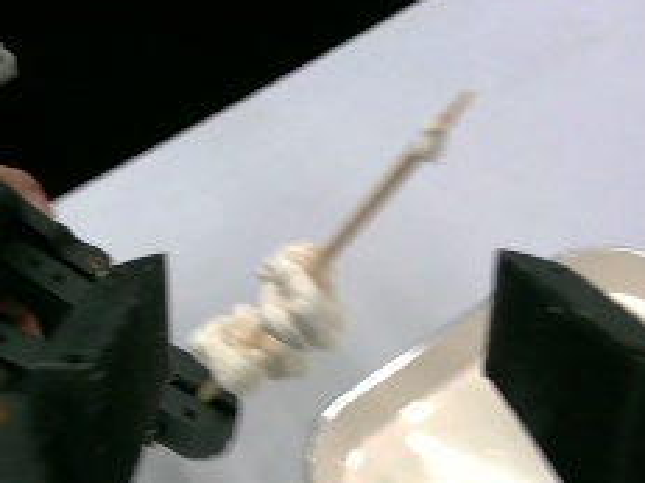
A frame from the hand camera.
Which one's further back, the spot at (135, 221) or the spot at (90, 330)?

spot at (135, 221)

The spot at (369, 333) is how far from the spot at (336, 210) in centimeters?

9.9

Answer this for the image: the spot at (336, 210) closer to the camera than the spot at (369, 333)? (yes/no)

no

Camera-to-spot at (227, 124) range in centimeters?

48.2

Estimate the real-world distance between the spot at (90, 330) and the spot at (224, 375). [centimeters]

9.3

